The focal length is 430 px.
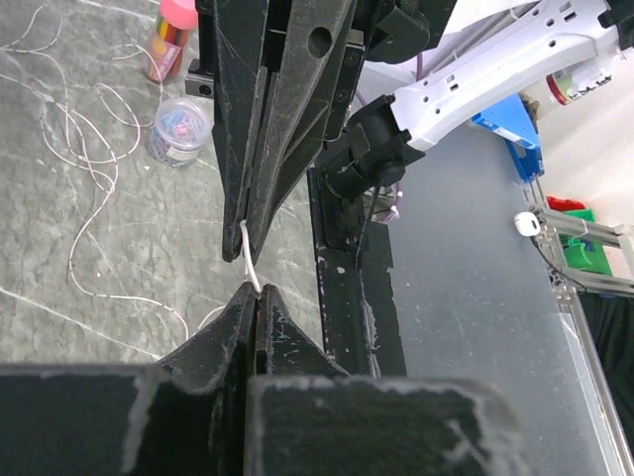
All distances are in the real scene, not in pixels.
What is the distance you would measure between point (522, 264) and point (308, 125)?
2.348 ft

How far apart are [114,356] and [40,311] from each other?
0.076 meters

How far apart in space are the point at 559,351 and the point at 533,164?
14.51 inches

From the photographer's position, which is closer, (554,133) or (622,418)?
(622,418)

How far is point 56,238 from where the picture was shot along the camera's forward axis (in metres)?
0.386

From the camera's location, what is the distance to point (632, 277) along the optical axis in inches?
37.78

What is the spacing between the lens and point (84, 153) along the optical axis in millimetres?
425

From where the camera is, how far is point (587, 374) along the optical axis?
2.515 feet

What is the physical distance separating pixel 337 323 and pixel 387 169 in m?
0.192

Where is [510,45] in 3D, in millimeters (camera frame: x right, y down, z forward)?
(178, -178, 412)

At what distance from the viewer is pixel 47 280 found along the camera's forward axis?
0.368 meters

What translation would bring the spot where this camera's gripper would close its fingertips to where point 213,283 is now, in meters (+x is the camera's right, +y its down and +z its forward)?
(-0.093, 0.031, 0.309)

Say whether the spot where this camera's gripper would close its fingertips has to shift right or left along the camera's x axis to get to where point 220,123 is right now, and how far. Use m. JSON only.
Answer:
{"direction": "left", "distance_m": 0.024}

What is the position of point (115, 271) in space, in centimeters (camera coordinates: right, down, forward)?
(-19.9, 3.3, 40.4)

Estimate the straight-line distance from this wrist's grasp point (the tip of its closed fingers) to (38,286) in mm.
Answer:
317

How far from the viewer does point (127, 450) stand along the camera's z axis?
0.030 metres

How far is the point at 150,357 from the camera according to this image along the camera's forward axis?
394 millimetres

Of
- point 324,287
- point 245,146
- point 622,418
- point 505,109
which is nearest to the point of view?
point 245,146

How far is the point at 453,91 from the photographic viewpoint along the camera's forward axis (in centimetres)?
44.3

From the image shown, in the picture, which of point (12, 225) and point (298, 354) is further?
point (12, 225)

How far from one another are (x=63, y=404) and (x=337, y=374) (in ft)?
0.168

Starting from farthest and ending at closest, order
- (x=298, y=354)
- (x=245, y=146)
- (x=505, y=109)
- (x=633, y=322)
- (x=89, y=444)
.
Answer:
1. (x=633, y=322)
2. (x=505, y=109)
3. (x=245, y=146)
4. (x=298, y=354)
5. (x=89, y=444)

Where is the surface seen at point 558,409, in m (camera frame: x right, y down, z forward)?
(0.370, 0.264, 0.689)

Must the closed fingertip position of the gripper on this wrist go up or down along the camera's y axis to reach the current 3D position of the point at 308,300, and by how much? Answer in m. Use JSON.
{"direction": "down", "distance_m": 0.057}

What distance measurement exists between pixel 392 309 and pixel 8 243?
17.50 inches

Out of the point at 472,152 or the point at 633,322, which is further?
the point at 633,322

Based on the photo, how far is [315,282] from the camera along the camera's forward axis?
1.739 ft
